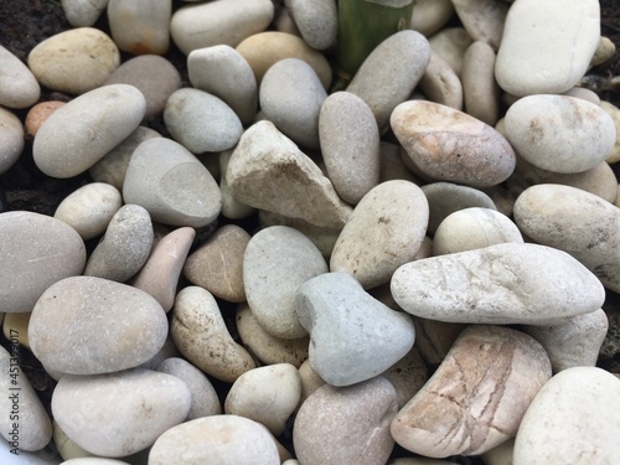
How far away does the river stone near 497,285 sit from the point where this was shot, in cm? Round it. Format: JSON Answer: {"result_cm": 32}
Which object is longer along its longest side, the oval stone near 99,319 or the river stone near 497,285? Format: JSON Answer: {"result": "river stone"}
